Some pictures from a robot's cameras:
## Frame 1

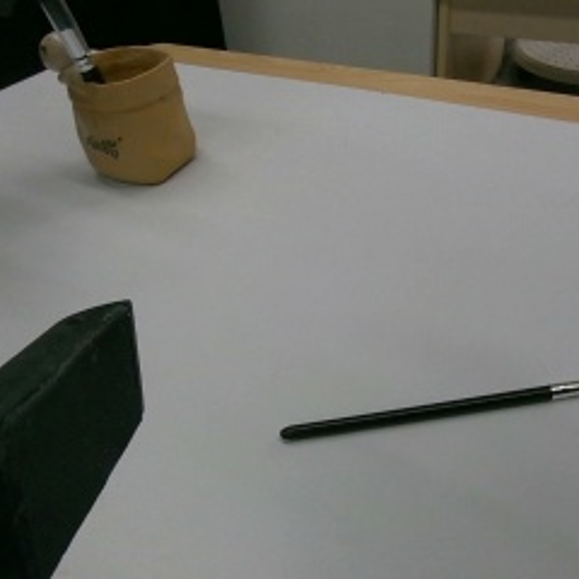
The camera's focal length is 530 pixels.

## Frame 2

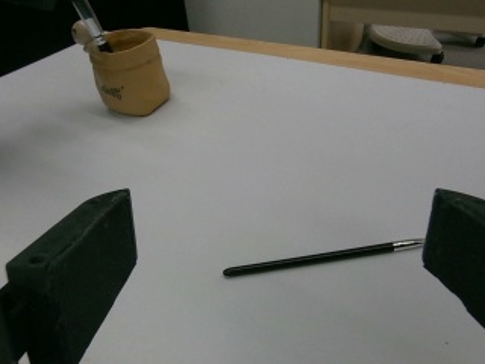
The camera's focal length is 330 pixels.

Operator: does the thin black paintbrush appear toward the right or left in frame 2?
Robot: right
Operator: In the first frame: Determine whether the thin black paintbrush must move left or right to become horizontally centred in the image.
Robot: left
